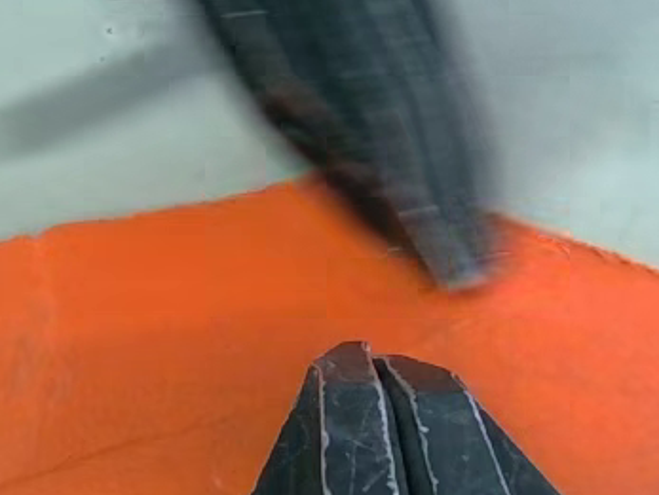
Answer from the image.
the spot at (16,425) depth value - 100mm
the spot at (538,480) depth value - 68mm
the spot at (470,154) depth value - 106mm
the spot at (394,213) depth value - 102mm
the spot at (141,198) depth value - 122mm
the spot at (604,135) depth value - 130mm
